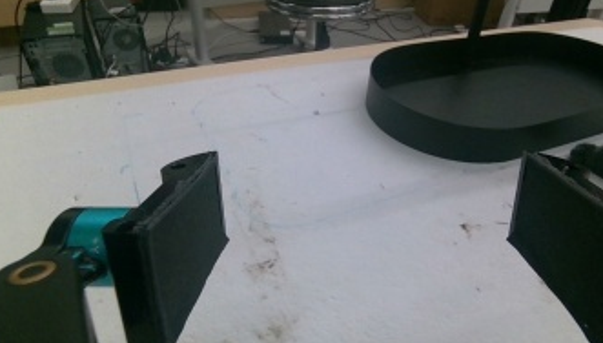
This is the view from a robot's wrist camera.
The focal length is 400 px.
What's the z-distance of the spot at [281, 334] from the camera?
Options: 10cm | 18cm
18cm
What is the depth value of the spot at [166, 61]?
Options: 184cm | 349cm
184cm
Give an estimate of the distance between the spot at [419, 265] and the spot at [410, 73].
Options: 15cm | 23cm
23cm
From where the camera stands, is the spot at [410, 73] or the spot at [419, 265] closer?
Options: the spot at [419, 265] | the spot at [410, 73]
the spot at [419, 265]
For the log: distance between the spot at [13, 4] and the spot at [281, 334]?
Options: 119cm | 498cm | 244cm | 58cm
244cm
